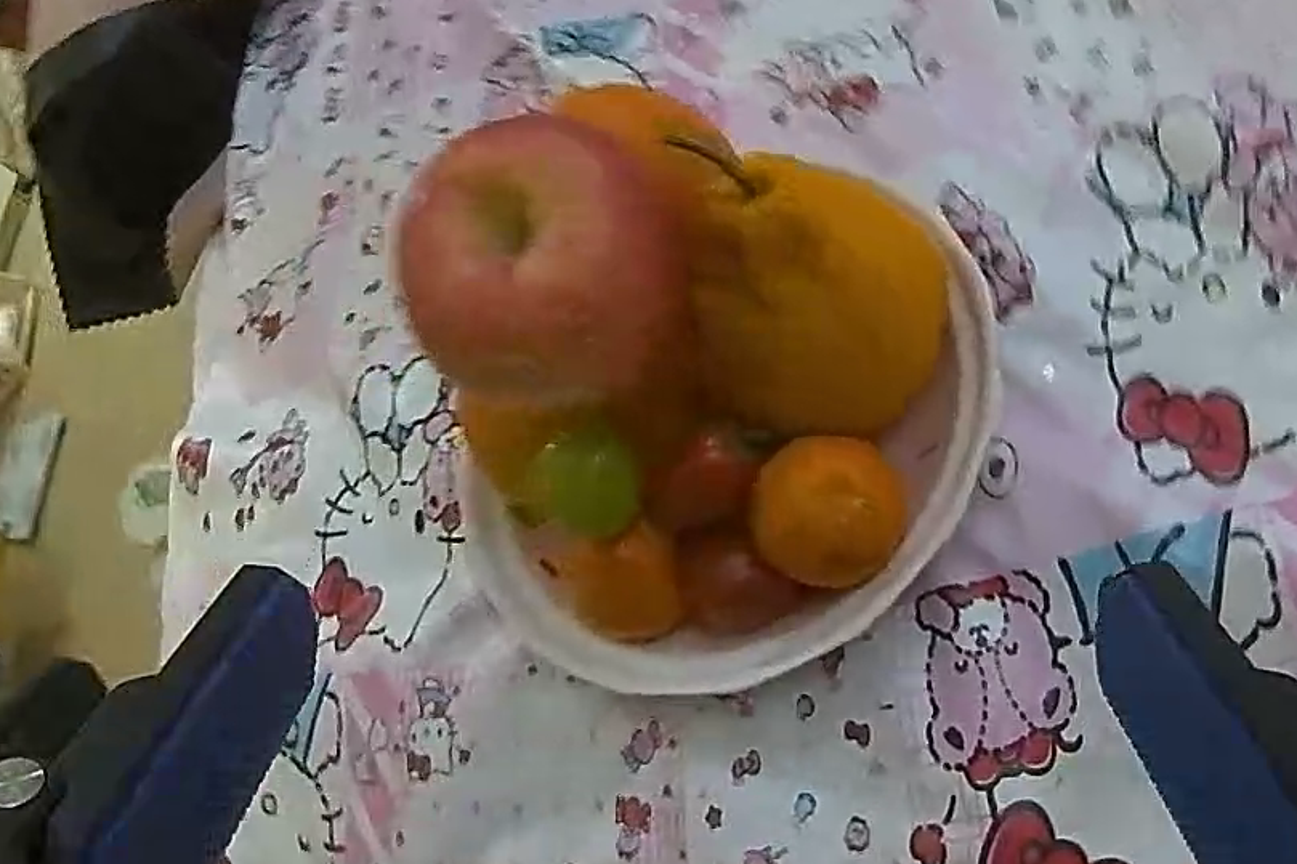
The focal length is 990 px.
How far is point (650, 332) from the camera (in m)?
0.258
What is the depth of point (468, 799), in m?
0.306
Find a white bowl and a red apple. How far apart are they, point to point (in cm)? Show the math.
White bowl: pixel (945, 435), depth ≈ 29.5 cm
Red apple: pixel (534, 233), depth ≈ 25.0 cm
Offset across the image ≈ 13.1 cm
Depth offset = 29.5 − 25.0 = 4.5 cm
Total distance = √(offset across the image² + depth offset²) = √(13.1² + 4.5²) = 13.9 cm
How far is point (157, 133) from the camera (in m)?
0.559
